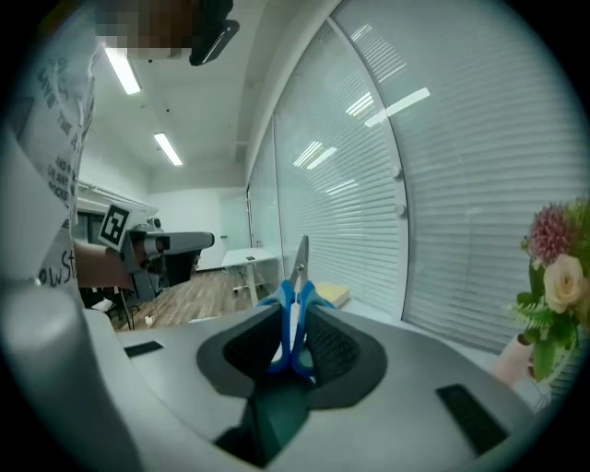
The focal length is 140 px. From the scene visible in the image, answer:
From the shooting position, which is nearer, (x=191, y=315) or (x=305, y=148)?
(x=305, y=148)

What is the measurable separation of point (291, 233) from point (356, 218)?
664mm

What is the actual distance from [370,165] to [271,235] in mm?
1409

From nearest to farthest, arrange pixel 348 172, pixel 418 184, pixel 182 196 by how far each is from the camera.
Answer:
pixel 418 184, pixel 348 172, pixel 182 196

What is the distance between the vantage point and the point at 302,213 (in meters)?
0.92

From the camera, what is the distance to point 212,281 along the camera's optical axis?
3.17 m

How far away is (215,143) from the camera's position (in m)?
2.86

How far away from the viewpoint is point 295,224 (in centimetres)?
104.2

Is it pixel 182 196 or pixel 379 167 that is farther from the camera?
pixel 182 196

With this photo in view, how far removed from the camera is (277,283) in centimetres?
171.7

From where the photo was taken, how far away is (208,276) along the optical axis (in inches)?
142.79

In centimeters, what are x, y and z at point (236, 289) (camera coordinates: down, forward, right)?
(110.3, 266.6, -124.9)

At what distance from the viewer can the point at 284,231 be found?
50.28 inches

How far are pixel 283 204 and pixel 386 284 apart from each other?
3.351ft

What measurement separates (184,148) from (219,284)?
3.64 meters

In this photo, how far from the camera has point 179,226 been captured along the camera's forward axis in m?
3.58

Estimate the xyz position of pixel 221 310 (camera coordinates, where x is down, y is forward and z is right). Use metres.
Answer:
(1.180, 1.934, -1.204)
